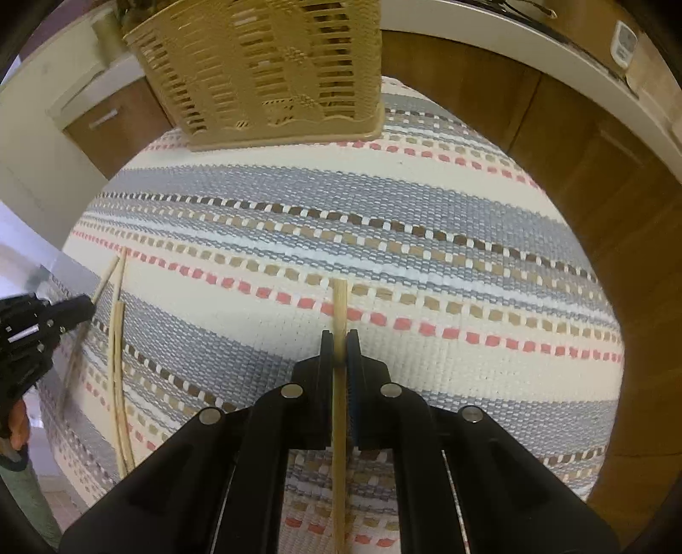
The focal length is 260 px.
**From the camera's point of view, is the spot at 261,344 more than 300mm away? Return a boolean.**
false

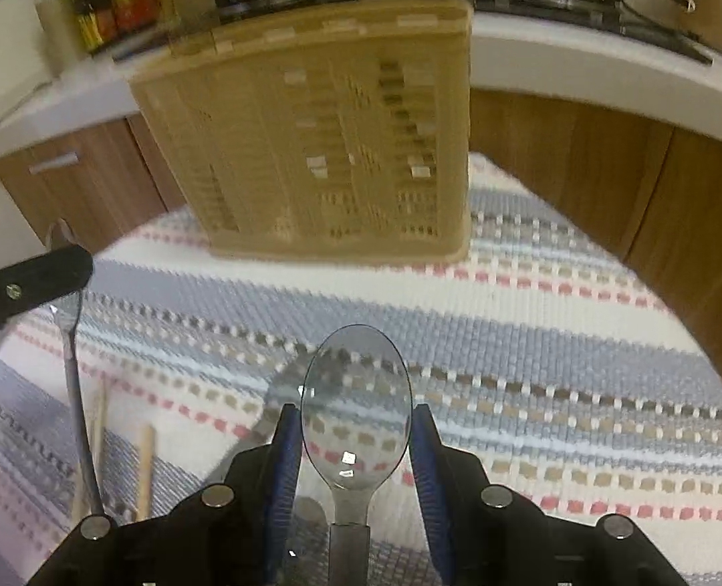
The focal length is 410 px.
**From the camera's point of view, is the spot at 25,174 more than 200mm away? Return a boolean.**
true

